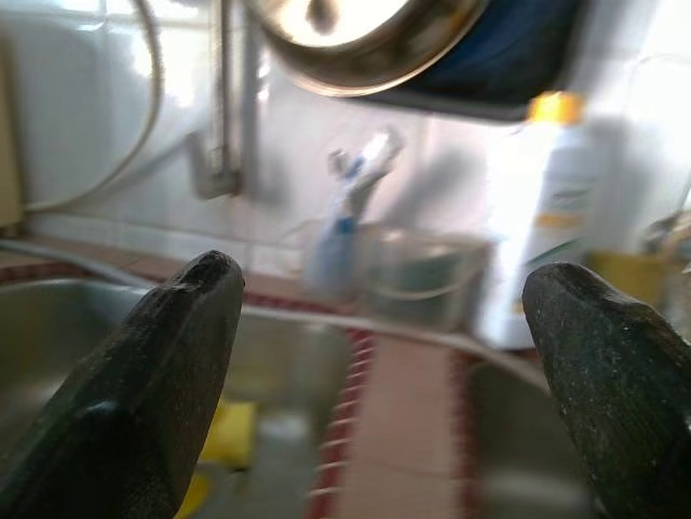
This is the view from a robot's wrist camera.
- Please tell me the depth of point (x=655, y=464) as seen from the camera. Tell me briefly.
- It's 0.061 metres away.
- How far into the scene is point (x=321, y=238), counting from the camera? Tell me briefly.
- It's roughly 0.450 metres from the lens.
- Is point (x=624, y=130) less than 1 metre from the camera?
- Yes
- how far is it point (x=321, y=238) to point (x=231, y=483)
Tell me briefly.
- The distance is about 0.249 metres.
- Determine the additional camera distance of point (x=310, y=195) over point (x=322, y=38). Tell me briefly.
- Estimated 0.114 metres.
- Let me know the depth of point (x=231, y=483). Tell me briefly.
- Looks like 0.407 metres.
- Find the distance between point (x=407, y=476) and the camera. Tell me briefly.
- Close to 0.249 metres.
- Q: distance between point (x=310, y=195) and point (x=624, y=130)? Tell me briefly.
- I'd say 0.331 metres.
